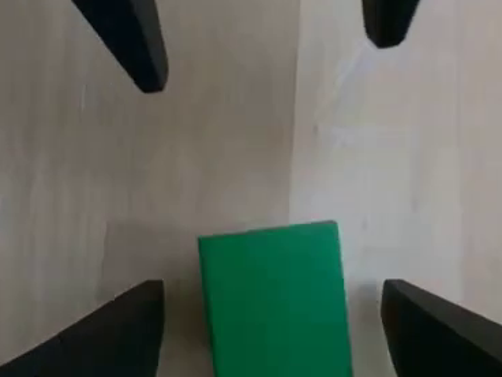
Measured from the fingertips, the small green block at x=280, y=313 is 0.7 inches away.
